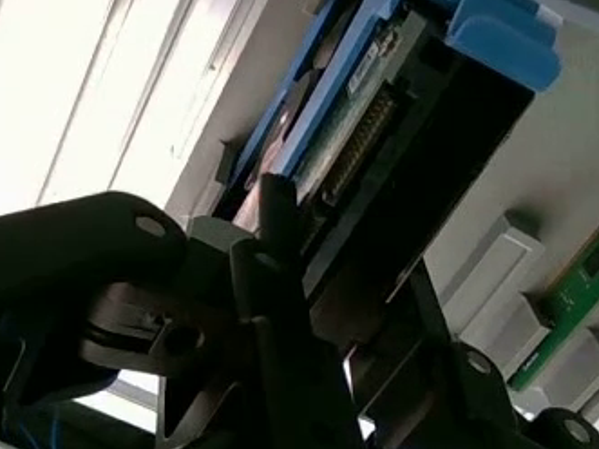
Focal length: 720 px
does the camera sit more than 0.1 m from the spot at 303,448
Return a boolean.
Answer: false
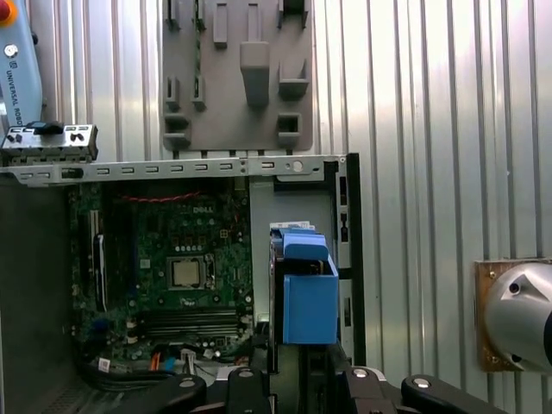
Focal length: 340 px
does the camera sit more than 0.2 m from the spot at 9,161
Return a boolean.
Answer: true
